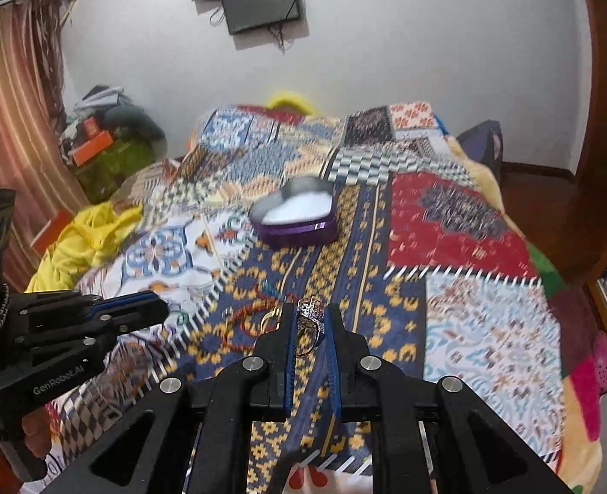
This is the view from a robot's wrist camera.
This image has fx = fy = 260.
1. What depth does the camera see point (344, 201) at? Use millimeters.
320 mm or so.
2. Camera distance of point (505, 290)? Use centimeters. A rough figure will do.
I'd estimate 17 cm.
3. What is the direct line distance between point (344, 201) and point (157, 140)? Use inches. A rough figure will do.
They're about 70 in apart.
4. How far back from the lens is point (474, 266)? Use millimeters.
197 mm from the camera.
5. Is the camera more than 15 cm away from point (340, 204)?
yes
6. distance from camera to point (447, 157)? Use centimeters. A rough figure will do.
48 cm, roughly.
